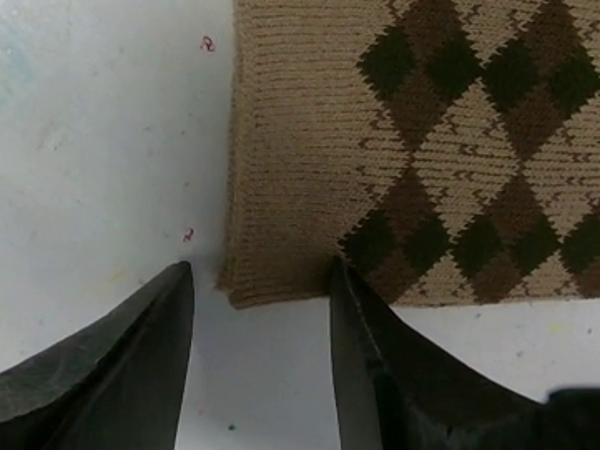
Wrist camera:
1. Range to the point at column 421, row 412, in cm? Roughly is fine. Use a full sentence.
From where the picture was taken, the point at column 421, row 412 is about 7 cm away.
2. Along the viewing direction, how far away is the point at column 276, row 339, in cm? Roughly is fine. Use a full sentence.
Relative to the camera, the point at column 276, row 339 sits at a depth of 16 cm.
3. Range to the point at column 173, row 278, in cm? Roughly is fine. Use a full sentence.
From where the picture was taken, the point at column 173, row 278 is about 13 cm away.
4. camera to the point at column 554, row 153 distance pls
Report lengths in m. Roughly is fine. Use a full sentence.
The point at column 554, row 153 has a depth from the camera of 0.16 m.
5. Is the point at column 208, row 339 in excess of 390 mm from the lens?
no
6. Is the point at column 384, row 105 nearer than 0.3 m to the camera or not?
yes
